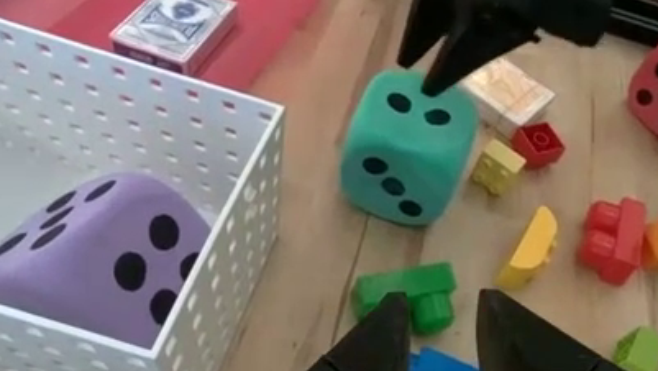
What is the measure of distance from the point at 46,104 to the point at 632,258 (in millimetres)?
398

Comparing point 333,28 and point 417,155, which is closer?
point 417,155

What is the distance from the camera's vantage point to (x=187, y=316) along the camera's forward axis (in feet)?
0.738

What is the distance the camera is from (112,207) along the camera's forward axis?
25.5cm

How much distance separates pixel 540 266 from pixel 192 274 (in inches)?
9.64

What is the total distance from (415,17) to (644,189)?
0.260 m

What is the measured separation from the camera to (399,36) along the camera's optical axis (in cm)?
53.1

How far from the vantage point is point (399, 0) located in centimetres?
56.8

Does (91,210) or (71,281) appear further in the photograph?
(91,210)

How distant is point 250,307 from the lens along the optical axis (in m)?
0.345

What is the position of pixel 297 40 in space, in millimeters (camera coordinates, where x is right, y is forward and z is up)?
(-27, 510, 134)

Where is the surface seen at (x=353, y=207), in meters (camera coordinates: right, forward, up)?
(0.020, 0.400, -0.017)

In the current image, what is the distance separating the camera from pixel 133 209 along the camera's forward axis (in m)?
0.260

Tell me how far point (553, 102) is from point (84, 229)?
1.393 feet

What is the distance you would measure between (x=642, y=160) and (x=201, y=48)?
1.331 feet

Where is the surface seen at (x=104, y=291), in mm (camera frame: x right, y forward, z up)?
(-95, 238, -46)

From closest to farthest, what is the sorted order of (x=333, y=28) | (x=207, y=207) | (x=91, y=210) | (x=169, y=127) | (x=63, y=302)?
(x=63, y=302), (x=91, y=210), (x=169, y=127), (x=207, y=207), (x=333, y=28)

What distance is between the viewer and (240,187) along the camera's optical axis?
0.249m

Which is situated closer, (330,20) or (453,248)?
(453,248)

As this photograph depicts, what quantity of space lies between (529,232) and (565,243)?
59 mm

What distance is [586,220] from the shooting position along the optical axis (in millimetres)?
403

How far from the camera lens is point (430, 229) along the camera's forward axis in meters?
0.395

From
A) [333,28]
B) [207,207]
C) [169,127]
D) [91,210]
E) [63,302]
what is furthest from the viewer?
[333,28]
